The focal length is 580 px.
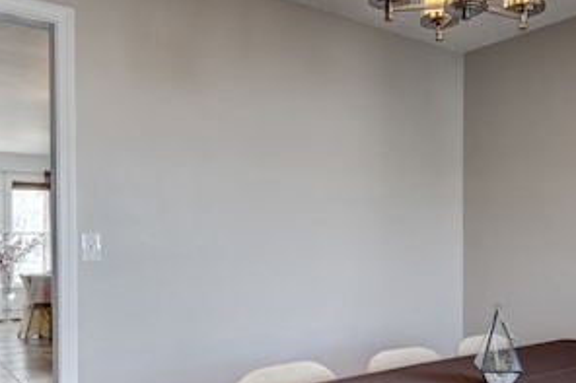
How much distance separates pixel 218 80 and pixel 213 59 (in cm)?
10

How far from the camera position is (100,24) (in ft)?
8.47

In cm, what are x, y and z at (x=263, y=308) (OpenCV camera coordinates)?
(-12, 61, 295)

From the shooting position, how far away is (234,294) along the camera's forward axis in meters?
2.86

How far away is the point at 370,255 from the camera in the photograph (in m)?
3.41

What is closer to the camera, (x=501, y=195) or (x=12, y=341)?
(x=501, y=195)

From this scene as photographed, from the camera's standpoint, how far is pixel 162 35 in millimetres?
2748

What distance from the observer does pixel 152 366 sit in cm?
258

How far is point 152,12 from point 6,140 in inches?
209

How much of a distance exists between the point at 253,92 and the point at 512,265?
193cm

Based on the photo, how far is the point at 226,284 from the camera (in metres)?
2.84

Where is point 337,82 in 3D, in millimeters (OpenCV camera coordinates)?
(287, -602, 3349)

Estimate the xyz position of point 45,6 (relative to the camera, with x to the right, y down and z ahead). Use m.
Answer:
(-0.97, -0.73, 2.46)

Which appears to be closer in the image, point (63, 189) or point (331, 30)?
point (63, 189)

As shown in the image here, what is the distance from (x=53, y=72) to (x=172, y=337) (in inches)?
49.0

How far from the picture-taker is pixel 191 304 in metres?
2.72

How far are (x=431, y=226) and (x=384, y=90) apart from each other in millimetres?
919

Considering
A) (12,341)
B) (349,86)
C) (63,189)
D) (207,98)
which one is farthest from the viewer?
(12,341)

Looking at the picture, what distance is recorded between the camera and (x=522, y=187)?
3.53m

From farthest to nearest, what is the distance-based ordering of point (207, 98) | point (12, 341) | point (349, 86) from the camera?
1. point (12, 341)
2. point (349, 86)
3. point (207, 98)

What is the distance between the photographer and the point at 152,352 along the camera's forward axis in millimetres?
2590

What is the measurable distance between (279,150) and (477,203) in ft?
4.98

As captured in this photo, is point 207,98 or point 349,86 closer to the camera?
point 207,98
